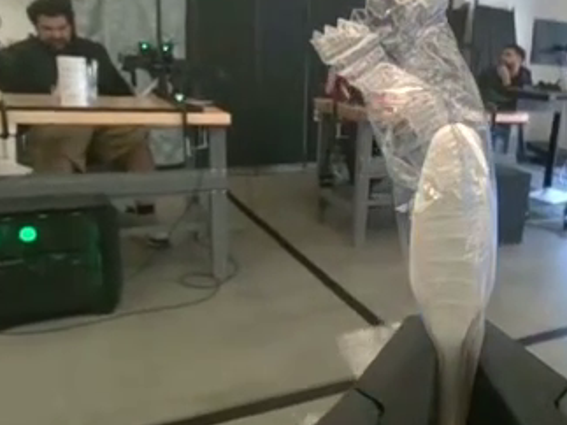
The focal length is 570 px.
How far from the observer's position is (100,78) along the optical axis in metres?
3.161

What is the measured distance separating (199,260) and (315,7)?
2467 mm

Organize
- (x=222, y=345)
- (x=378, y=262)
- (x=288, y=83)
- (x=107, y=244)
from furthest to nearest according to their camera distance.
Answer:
(x=288, y=83), (x=378, y=262), (x=107, y=244), (x=222, y=345)

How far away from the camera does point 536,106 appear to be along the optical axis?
150.47 inches

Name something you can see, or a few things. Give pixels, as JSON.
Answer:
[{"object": "wrapped brush", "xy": [430, 174]}]

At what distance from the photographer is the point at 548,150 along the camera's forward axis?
14.419ft

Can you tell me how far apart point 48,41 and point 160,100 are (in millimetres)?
580

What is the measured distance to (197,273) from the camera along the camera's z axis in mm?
3143

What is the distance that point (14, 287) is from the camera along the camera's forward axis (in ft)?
8.545

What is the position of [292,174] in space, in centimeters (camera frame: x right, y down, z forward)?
(10.2, -33.8, 523.5)

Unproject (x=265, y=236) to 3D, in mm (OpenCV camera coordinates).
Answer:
(-94, 153, 3707)

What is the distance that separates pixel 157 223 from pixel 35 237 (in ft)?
2.973

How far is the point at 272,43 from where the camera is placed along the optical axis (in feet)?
15.265

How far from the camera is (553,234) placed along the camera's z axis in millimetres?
3672

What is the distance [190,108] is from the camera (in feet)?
9.547

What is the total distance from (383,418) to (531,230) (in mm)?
4088

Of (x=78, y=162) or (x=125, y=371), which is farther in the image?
(x=78, y=162)

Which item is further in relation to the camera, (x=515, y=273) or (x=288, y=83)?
(x=288, y=83)
